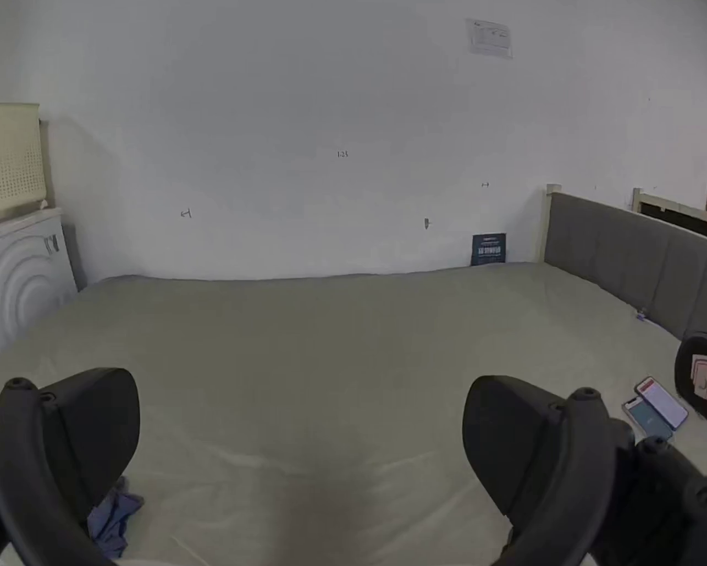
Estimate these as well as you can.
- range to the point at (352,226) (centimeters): 120.8
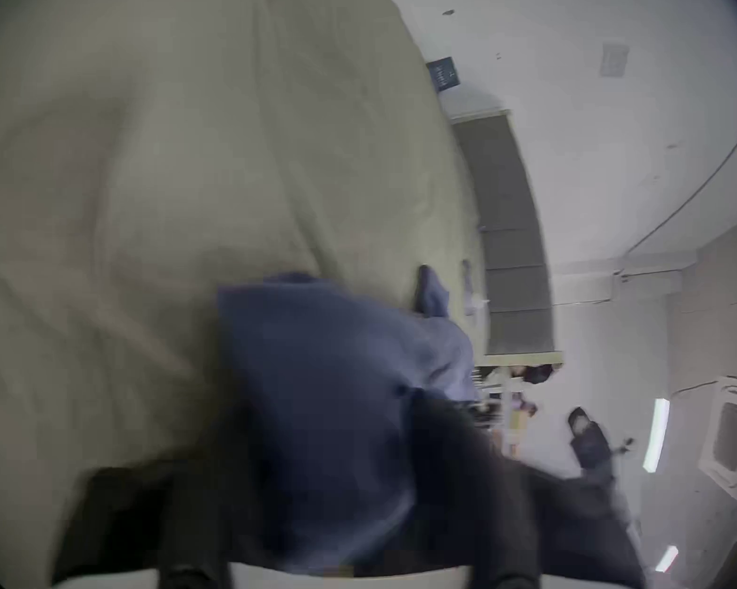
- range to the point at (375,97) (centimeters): 21.6
